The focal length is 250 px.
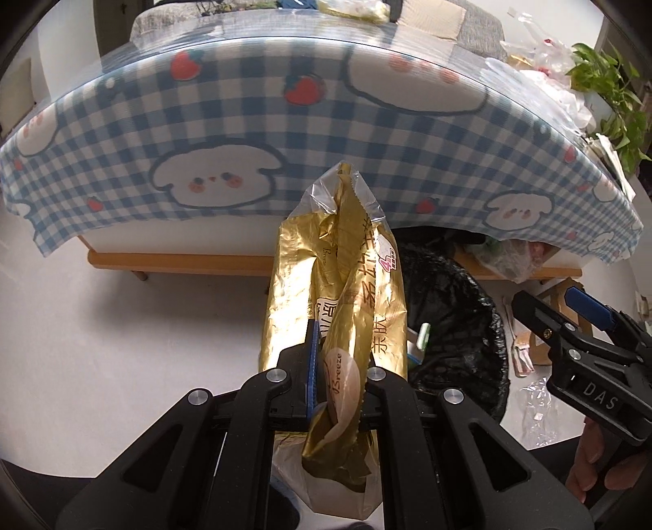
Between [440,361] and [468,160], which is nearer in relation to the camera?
[468,160]

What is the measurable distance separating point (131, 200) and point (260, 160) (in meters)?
0.15

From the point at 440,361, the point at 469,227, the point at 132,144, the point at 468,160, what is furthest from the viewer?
the point at 440,361

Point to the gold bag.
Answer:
[338,294]

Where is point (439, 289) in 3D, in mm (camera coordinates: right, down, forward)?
(155, 29, 309)

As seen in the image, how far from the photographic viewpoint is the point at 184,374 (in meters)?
0.41

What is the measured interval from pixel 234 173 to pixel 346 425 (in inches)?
7.68

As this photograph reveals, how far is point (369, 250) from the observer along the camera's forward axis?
0.08 m

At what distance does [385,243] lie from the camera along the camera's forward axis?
15.9cm

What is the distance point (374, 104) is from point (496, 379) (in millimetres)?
309

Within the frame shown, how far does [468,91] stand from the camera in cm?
12.0

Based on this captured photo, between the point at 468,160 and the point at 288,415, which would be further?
the point at 468,160

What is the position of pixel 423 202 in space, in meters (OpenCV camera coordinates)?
(0.096, -0.064, 0.224)

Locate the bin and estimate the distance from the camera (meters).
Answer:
(460, 326), 0.301 meters

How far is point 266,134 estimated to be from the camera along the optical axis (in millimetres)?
158

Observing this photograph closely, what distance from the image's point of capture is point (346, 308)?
0.242ft

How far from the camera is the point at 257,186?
0.20 meters

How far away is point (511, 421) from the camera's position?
426mm

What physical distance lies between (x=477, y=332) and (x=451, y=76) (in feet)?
0.95
